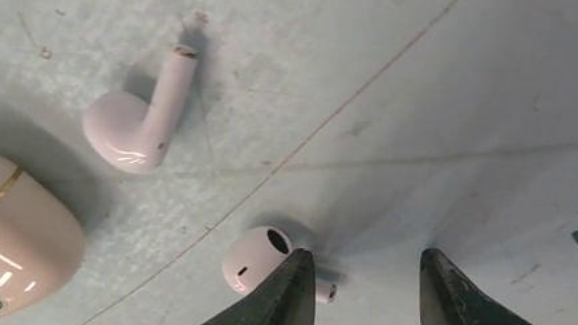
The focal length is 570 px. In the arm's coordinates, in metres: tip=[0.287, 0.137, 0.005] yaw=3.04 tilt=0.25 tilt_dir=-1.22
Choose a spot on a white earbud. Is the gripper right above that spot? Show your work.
White earbud: at (261, 248)
Where the gripper would land: (364, 252)
Gap right in the image ≈ -0.025 m
Gap up in the image ≈ 0.005 m
Image right, in the arm's axes = (cos(yaw), sin(yaw)) = (cos(3.04), sin(3.04)) = (-0.995, 0.101)
Image up, in the arm's axes = (-sin(yaw), cos(yaw)) = (-0.101, -0.995)
Move = gap right * image right + gap up * image up = -0.025 * (-0.995, 0.101) + 0.005 * (-0.101, -0.995) = (0.024, -0.008) m
Goal = tip + move = (0.287, 0.137) + (0.024, -0.008) = (0.311, 0.129) m
Length of the move = sqrt(0.024^2 + (-0.008)^2) = 0.025 m
Lined up (within 0.02 m)? 0.025 >= 0.02, so no
